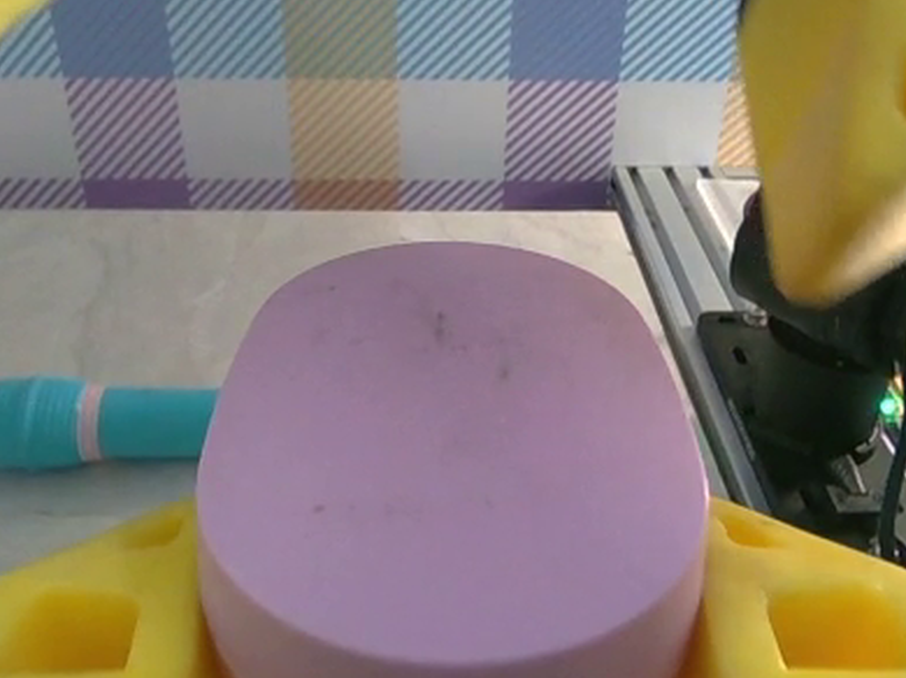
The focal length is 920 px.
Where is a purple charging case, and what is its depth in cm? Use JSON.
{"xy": [449, 493], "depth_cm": 6.5}
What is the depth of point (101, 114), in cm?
73.2
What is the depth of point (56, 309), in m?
0.571
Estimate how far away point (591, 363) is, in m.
0.081
